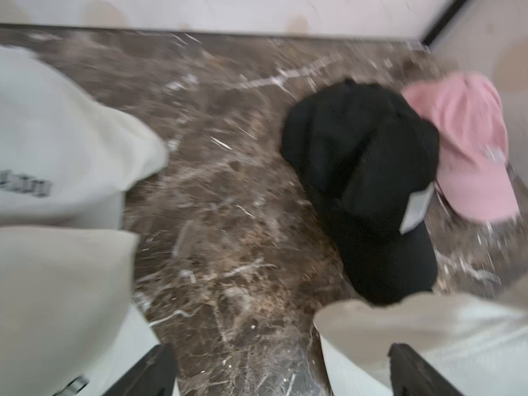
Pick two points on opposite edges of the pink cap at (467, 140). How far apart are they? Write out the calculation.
Real span ≈ 24.0 cm
Edge pixels: (444, 79), (499, 220)
Span in the image = sqrt((499 - 444)^2 + (220 - 79)^2) = 151 px
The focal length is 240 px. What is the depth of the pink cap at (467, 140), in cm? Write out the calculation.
Depth = focal length * real span / span in the image = 240 * 24.0 / 151 = 38.1 cm
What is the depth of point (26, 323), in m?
0.14
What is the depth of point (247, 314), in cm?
25.8
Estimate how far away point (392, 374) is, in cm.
9.3
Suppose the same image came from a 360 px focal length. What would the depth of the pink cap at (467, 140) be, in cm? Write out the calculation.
Depth = focal length * real span / span in the image = 360 * 24.0 / 151 = 57.2 cm
